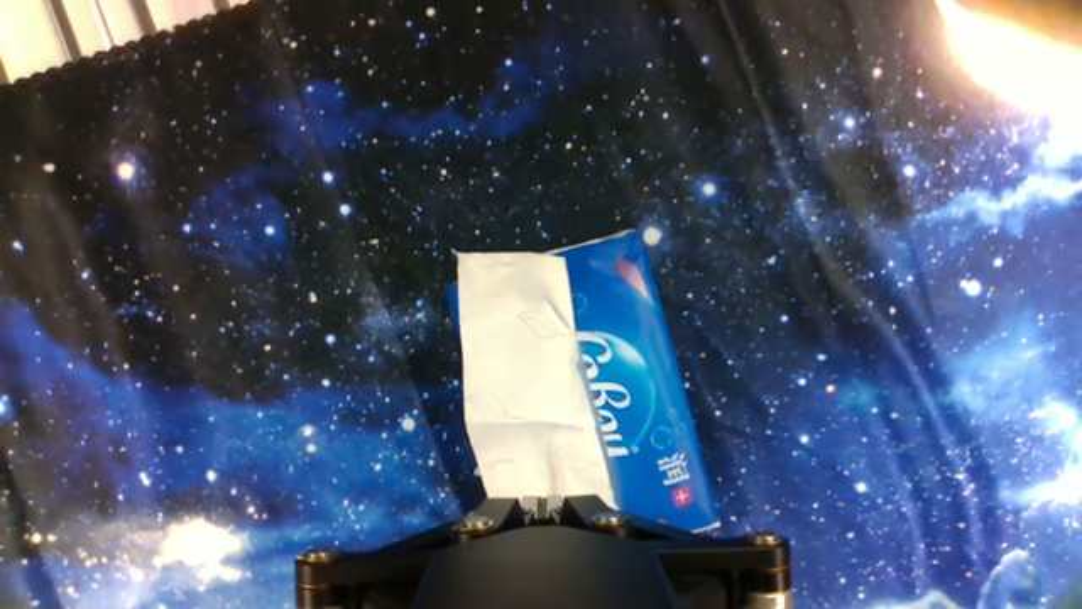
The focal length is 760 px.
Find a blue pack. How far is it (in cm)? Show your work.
Position in the image: (629, 357)
Edge pixels: (593, 400), (679, 377)
Apparent size = √((679 - 593)² + (400 - 377)²) = 89 px
Real size ≈ 4.2 cm
Depth = focal length · real size / apparent size = 760 · 4.2 / 89 = 35.9 cm
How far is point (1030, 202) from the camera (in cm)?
39.3
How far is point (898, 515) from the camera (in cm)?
39.5
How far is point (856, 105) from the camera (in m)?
0.39
